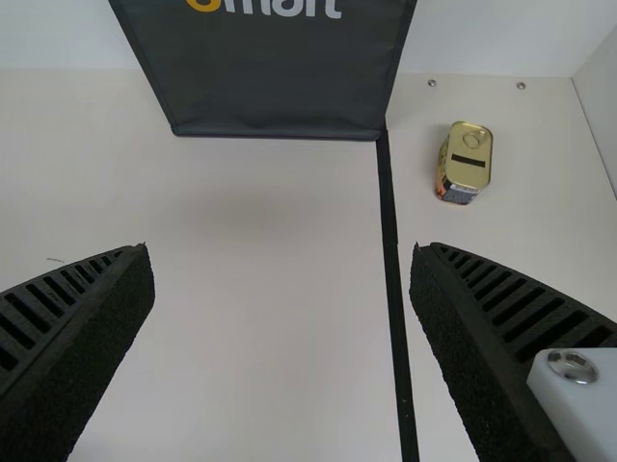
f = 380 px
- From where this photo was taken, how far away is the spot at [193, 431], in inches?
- 15.0 in
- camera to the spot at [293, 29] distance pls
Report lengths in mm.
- 387 mm
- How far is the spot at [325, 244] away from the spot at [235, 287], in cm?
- 12.0 cm
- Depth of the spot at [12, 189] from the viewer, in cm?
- 49.5 cm
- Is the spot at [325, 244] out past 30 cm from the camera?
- yes
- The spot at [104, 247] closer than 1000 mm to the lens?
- yes
